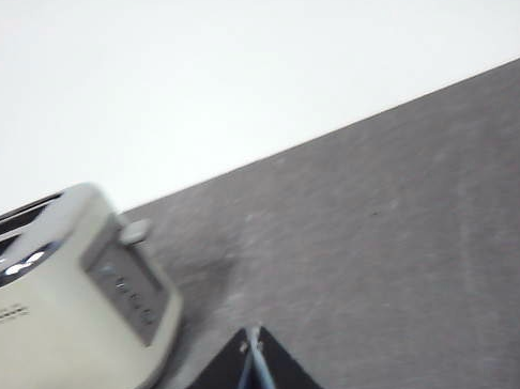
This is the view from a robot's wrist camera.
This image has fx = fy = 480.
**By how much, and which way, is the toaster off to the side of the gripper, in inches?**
6.7 inches to the left.

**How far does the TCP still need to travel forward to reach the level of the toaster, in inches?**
9.4 inches.

